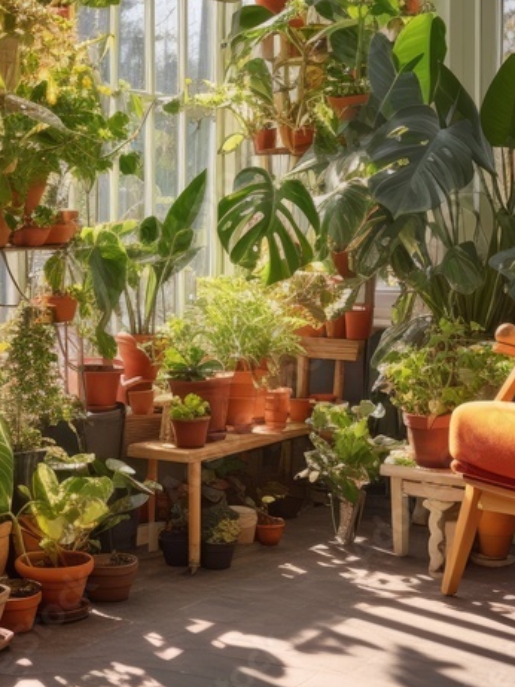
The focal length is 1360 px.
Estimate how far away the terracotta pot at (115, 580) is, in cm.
381.8
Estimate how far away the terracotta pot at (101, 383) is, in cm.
427.3
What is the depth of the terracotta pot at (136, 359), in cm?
459.8
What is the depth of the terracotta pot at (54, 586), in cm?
361.1
